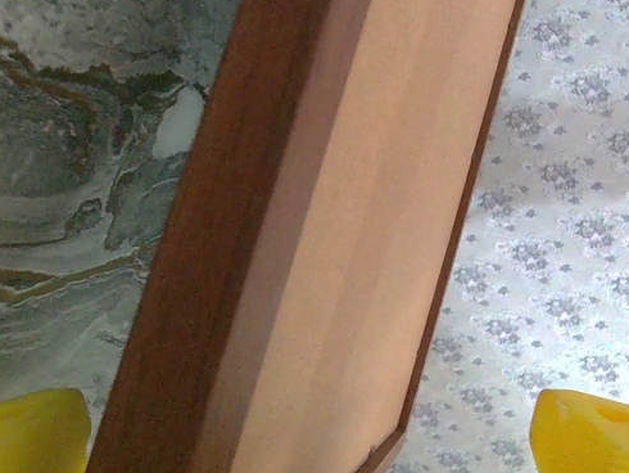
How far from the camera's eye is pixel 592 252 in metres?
0.65

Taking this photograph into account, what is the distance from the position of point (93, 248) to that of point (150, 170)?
0.073ft

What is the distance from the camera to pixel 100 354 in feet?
0.40

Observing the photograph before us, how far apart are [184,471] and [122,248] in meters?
0.07

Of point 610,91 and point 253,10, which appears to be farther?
point 610,91

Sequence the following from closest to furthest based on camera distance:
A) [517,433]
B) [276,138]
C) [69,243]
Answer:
[276,138]
[69,243]
[517,433]

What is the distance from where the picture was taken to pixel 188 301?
68mm

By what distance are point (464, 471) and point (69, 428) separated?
79.8cm

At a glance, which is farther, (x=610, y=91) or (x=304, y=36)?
(x=610, y=91)

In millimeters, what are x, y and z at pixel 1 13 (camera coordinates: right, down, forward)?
(-48, -34, 75)

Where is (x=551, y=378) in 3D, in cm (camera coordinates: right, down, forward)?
(32.4, 19.4, 69.6)

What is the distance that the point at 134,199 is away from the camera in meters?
0.12

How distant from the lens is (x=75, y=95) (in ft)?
0.30

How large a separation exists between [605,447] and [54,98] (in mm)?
105

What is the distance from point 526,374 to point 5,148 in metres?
0.75

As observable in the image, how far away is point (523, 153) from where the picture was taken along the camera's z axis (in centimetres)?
67.0

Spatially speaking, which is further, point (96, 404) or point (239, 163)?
point (96, 404)

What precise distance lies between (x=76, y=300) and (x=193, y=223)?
5.6 centimetres

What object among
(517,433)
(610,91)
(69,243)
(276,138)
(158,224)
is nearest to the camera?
(276,138)

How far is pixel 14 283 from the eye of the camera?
9.4 cm

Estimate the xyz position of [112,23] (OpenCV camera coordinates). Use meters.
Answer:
(-0.039, -0.040, 0.094)

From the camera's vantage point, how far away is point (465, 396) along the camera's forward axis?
29.58 inches

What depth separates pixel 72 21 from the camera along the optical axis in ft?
0.28
